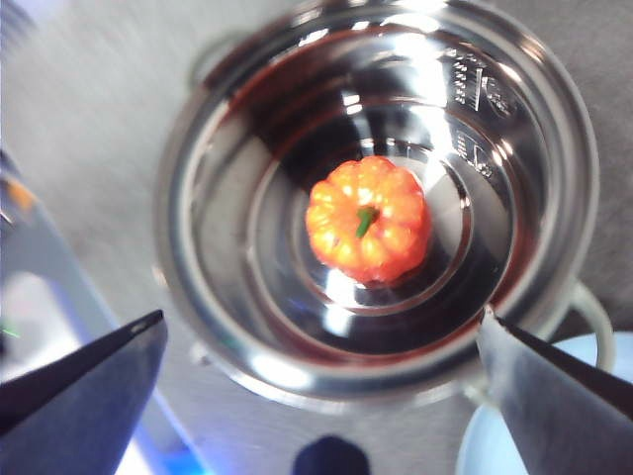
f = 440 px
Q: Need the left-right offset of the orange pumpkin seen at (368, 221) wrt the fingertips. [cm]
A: Something like 2.6 centimetres to the right.
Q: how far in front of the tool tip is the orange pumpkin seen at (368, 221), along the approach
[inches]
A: Roughly 5.0 inches.
